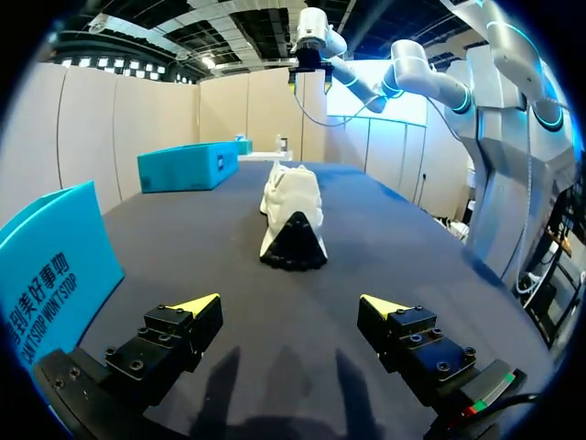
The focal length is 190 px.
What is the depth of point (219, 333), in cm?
15.3
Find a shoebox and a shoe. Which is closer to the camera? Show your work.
Shoebox: at (196, 167), depth ≈ 52.5 cm
Shoe: at (291, 247), depth ≈ 23.3 cm
Compare the depths: 23.3 < 52.5
Answer: shoe
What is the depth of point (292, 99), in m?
2.063
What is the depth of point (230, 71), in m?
3.416
